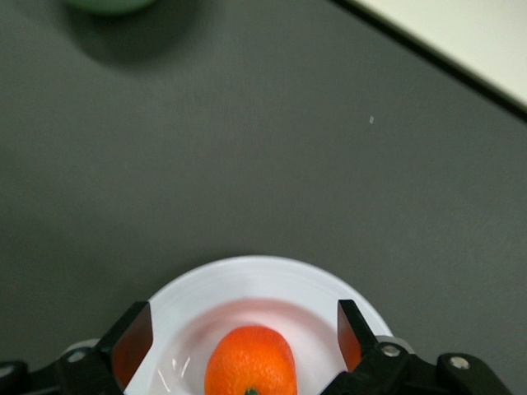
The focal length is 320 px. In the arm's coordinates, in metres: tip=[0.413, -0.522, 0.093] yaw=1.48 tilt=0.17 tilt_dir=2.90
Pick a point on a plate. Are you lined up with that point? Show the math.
Plate: pixel (286, 295)
Spot straight below the gripper: (249, 292)
Gap right in the image ≈ 0.026 m
Gap up in the image ≈ -0.004 m
Image right, in the arm's axes = (cos(yaw), sin(yaw)) = (cos(1.48), sin(1.48)) = (0.091, 0.996)
Image up, in the arm's axes = (-sin(yaw), cos(yaw)) = (-0.996, 0.091)
Move = gap right · image right + gap up · image up = 0.026 · (0.091, 0.996) + (-0.004) · (-0.996, 0.091) = (0.006, 0.026) m
Target = tip + move = (0.413, -0.522) + (0.006, 0.026) = (0.419, -0.496) m
Distance to move = √(0.006² + 0.026²) = 0.027 m
Lined up (within 0.02 m)? 0.027 ≥ 0.02, so no
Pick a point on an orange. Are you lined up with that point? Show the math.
Orange: pixel (251, 362)
Spot straight below the gripper: (249, 292)
Gap right in the image ≈ 0.001 m
Gap up in the image ≈ -0.035 m
Image right, in the arm's axes = (cos(yaw), sin(yaw)) = (cos(1.48), sin(1.48)) = (0.091, 0.996)
Image up, in the arm's axes = (-sin(yaw), cos(yaw)) = (-0.996, 0.091)
Move = gap right · image right + gap up · image up = 0.001 · (0.091, 0.996) + (-0.035) · (-0.996, 0.091) = (0.035, -0.002) m
Target = tip + move = (0.413, -0.522) + (0.035, -0.002) = (0.448, -0.524) m
Distance to move = √(0.035² + (-0.002)²) = 0.035 m
Lined up (within 0.02 m)? 0.035 ≥ 0.02, so no
